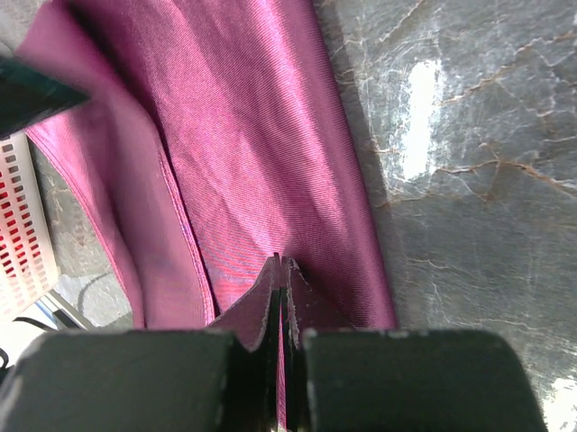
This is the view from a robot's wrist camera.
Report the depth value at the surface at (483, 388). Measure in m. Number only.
0.030
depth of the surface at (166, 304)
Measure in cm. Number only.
25.2
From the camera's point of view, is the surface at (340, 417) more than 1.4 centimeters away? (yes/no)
Yes
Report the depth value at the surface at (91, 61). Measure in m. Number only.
0.192
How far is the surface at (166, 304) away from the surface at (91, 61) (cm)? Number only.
16.2
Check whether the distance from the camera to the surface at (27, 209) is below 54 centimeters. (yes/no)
Yes
